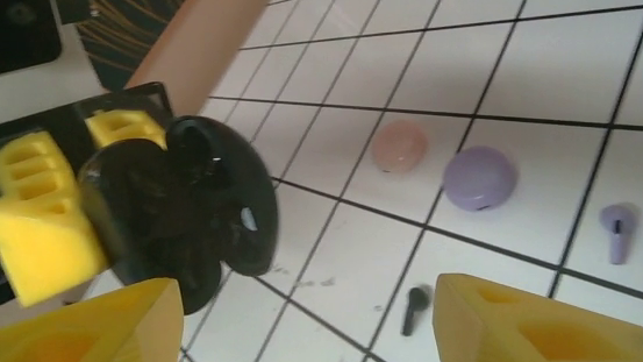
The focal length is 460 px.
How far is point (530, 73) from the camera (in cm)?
36.0
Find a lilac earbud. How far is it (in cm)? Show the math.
Position in the image: (616, 218)
Edges: (615, 205), (627, 256)
Apparent size = sqrt((627 - 615)^2 + (256 - 205)^2) = 52 px
Real size: about 2.8 cm
Distance = focal length * real size / apparent size = 460 * 2.8 / 52 = 24.8 cm
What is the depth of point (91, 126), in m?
0.166
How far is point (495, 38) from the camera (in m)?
0.405
